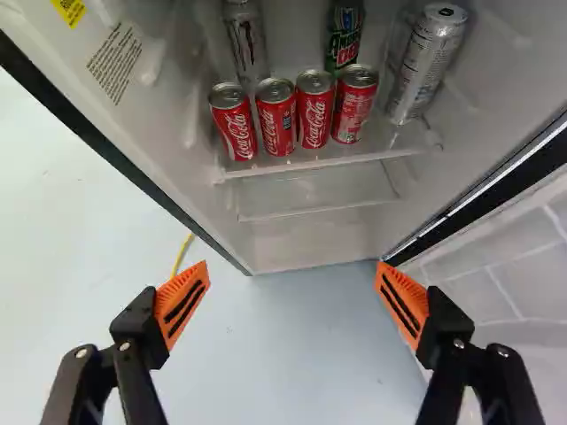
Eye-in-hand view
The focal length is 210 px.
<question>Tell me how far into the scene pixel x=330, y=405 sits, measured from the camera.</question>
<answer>511 millimetres</answer>
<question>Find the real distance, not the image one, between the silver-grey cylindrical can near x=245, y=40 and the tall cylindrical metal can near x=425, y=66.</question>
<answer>279 millimetres</answer>
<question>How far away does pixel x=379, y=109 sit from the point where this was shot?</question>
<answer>401 millimetres</answer>
